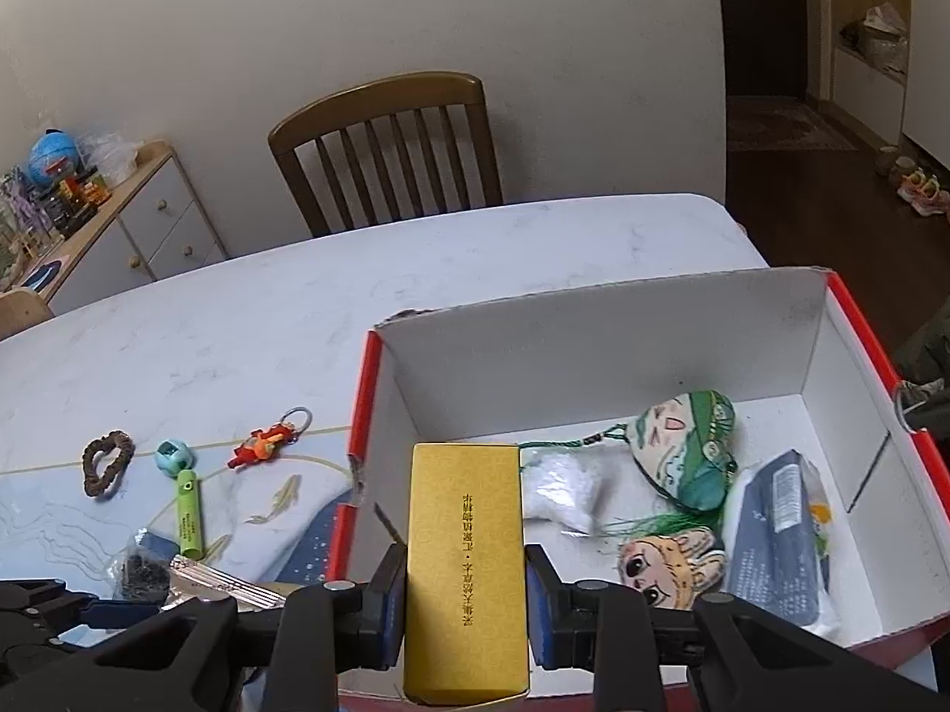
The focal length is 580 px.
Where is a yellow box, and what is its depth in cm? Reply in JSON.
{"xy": [467, 562], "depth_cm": 12.7}
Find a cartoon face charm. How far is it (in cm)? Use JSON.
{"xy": [670, 566], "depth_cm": 27.3}
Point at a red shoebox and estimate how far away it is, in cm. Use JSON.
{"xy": [624, 340], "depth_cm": 33.2}
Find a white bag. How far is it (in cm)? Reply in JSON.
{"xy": [559, 493], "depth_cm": 32.8}
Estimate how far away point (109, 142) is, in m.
1.041
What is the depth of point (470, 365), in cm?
35.0
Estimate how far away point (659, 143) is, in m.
1.171
